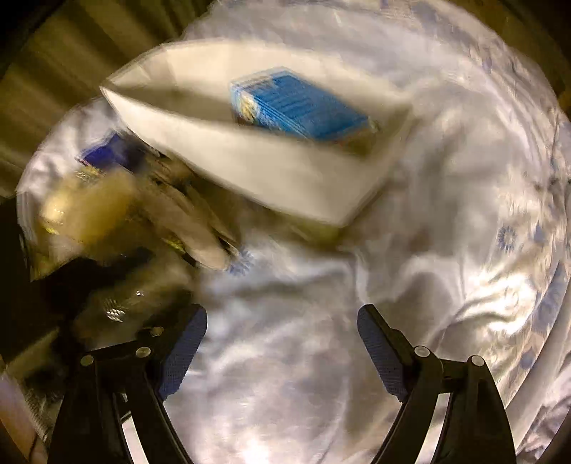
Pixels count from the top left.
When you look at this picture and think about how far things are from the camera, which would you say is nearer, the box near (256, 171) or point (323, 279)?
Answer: box near (256, 171)
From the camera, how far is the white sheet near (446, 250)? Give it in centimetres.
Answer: 15.5
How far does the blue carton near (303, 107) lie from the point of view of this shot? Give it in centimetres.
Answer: 13.4
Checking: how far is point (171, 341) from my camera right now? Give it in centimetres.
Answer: 7.1
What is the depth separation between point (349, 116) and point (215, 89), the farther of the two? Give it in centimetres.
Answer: 10.6
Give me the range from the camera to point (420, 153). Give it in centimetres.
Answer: 19.5
